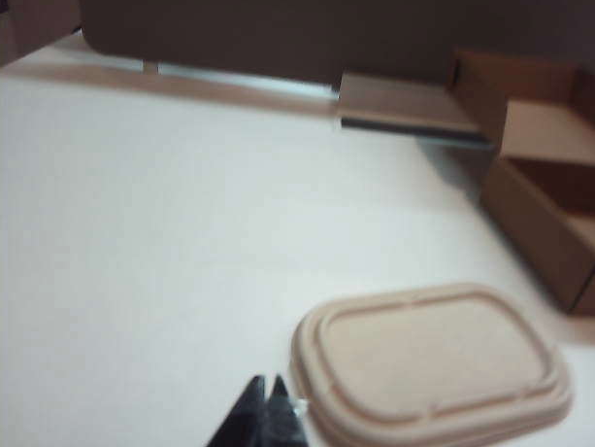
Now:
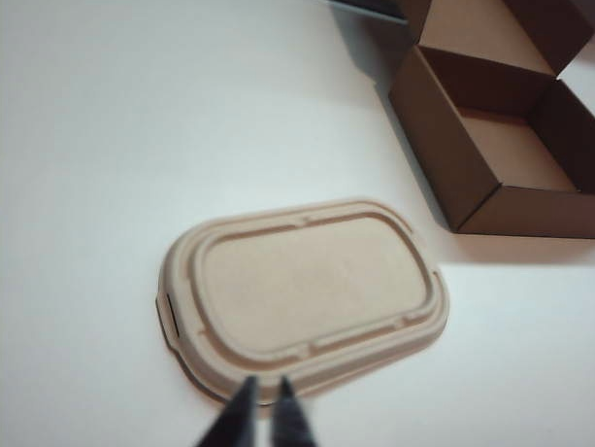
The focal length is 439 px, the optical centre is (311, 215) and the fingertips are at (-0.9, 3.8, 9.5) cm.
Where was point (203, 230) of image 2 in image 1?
[324, 307]
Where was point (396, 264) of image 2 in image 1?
[509, 340]
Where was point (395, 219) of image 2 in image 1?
[502, 299]
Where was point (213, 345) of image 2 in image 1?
[343, 400]
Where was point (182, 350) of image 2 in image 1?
[316, 406]
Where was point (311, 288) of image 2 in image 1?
[426, 357]
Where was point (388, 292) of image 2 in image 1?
[505, 365]
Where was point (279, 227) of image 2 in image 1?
[390, 305]
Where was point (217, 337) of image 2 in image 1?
[346, 394]
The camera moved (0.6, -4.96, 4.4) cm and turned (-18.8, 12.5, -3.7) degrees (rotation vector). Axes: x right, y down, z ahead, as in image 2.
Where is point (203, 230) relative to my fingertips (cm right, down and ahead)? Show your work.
Same point in image 1: (324, 307)
Lens distortion: small
Corrected for the turn = (324, 307) rotated by (18.8, -12.5, 3.7) degrees = (226, 159)
Parallax in y = 159 - 230 = -71 px
Pixels from centre = 159 - 215 = -56 px
Depth = (focal length * move down - pixels from centre * move ahead) / parallax = (439 * (-4.96) - (-56) * 4.4) / (-71) = (-2177.44 - (-246.4)) / (-71) = -1931.04 / (-71) = 27.2 cm
Right of the camera = (x - centre x) * depth / focal length = (203 - 311) * 27.2 / 439 = -6.7 cm
Down from the camera = (y - centre y) * depth / focal length = (230 - 215) * 27.2 / 439 = 0.9 cm
Offset = (right, down, depth) - fingertips = (-6.7, 0.9, 27.2) - (-0.9, 3.8, 9.5) = (-5.8, -2.9, 17.7) cm
Would closing now pinch that exact spot? no
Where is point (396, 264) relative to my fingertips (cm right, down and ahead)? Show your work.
Same point in image 1: (509, 340)
Lens distortion: small
Corrected for the turn = (509, 340) rotated by (18.8, -12.5, 3.7) degrees = (394, 197)
Parallax in y = 197 - 264 = -67 px
Pixels from centre = 197 - 215 = -18 px
Depth = (focal length * move down - pixels from centre * move ahead) / parallax = (439 * (-4.96) - (-18) * 4.4) / (-67) = (-2177.44 - (-79.2)) / (-67) = -2098.24 / (-67) = 31.3 cm
Right of the camera = (x - centre x) * depth / focal length = (396 - 311) * 31.3 / 439 = 6.1 cm
Down from the camera = (y - centre y) * depth / focal length = (264 - 215) * 31.3 / 439 = 3.5 cm
Offset = (right, down, depth) - fingertips = (6.1, 3.5, 31.3) - (-0.9, 3.8, 9.5) = (7.0, -0.3, 21.8) cm
Would closing now pinch that exact spot? no
